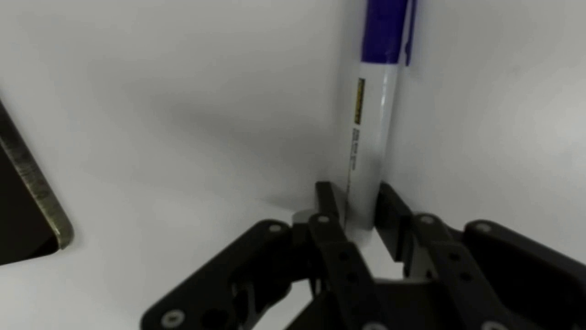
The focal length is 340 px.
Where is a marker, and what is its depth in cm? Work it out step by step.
Position in the image: (360, 194)
Edges: (354, 110), (390, 115)
Apparent size = √((390 − 354)² + (115 − 110)²) = 36 px
Real size ≈ 1.6 cm
Depth = focal length × real size ÷ apparent size = 340 × 1.6 ÷ 36 = 15.1 cm
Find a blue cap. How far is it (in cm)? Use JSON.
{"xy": [375, 40], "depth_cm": 13.3}
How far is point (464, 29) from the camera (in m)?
0.142
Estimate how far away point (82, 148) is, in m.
0.163
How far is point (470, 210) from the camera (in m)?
0.175
